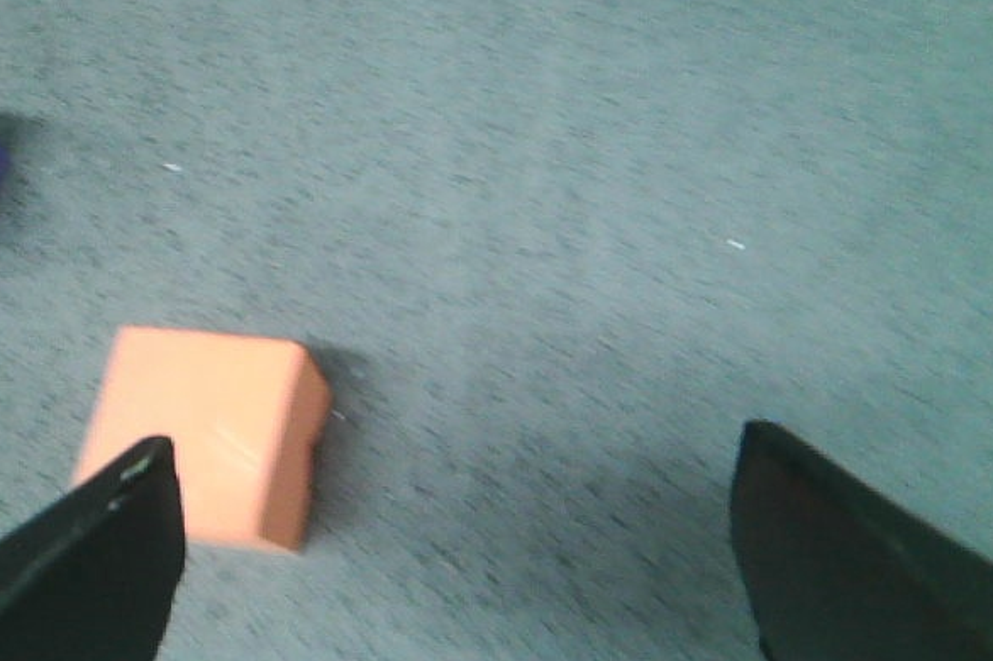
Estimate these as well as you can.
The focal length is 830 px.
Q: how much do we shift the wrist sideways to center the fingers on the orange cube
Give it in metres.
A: 0.071m to the left
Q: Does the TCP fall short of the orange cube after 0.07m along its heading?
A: yes
